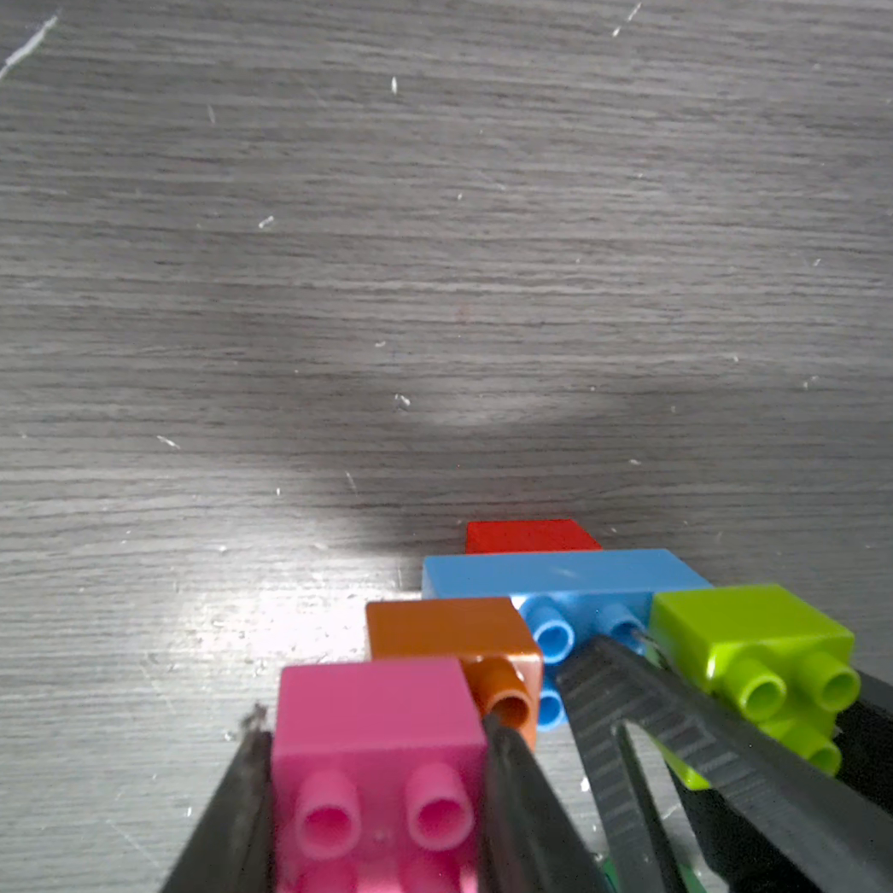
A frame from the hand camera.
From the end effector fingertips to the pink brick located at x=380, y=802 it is 2 centimeters.
